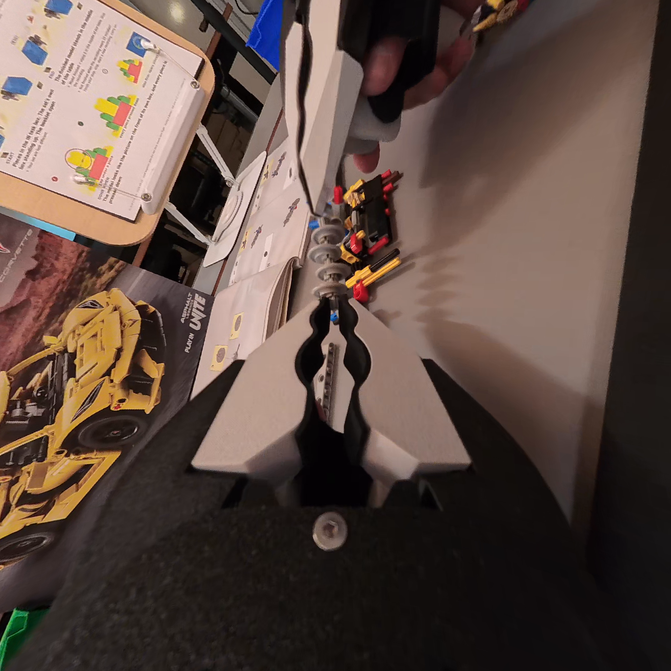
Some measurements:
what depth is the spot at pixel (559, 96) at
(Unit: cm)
~14.6 centimeters
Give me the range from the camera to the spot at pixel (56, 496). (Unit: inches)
~11.7 inches
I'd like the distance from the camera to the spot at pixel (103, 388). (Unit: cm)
~34.2 centimeters
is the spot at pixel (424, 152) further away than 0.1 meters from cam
yes
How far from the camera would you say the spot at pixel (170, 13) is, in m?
~3.296 meters
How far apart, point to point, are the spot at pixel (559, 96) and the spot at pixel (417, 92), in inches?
~3.0 inches
